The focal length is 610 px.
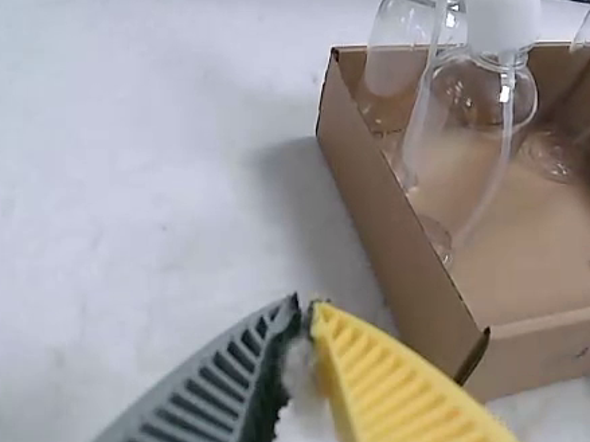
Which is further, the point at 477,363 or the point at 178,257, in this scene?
the point at 178,257

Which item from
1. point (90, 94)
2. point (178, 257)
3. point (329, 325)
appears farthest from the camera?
point (90, 94)

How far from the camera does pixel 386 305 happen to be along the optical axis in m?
0.250

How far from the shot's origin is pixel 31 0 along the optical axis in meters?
0.359

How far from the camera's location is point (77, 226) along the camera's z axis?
0.258 metres

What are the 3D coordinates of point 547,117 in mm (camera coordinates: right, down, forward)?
(148, -60, 342)

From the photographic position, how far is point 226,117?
31.6 centimetres

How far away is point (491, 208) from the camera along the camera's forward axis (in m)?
0.295

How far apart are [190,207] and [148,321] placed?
5.9 centimetres

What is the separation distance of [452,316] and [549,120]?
0.643ft

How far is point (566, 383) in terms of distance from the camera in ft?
0.780

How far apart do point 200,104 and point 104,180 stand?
0.232ft

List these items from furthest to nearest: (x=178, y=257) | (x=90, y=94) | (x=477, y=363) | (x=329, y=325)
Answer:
1. (x=90, y=94)
2. (x=178, y=257)
3. (x=477, y=363)
4. (x=329, y=325)

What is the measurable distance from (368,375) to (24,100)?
257 millimetres

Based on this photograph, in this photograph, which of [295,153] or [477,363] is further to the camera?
[295,153]

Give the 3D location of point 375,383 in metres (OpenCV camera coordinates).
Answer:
(0.014, 0.028, 0.105)

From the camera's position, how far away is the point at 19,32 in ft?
1.107

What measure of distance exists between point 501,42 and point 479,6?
0.045 feet

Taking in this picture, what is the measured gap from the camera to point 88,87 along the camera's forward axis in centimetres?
31.5

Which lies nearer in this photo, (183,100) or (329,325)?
(329,325)

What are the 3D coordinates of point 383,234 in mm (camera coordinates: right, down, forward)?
(36, 5, 243)

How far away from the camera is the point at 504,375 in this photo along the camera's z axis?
0.209 meters
